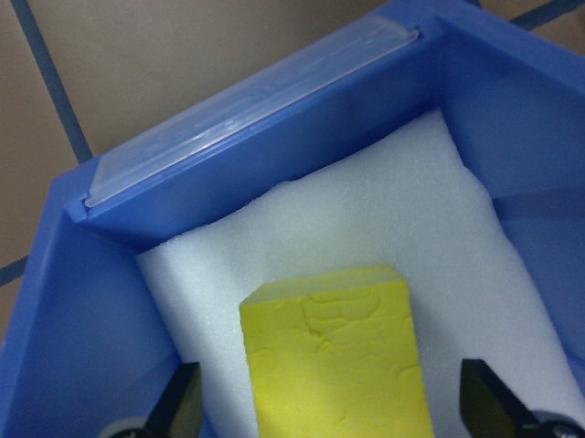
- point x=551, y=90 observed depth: 13cm
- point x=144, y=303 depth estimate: 21cm
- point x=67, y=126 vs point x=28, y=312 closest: Point x=28, y=312
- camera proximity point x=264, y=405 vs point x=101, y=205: Point x=264, y=405
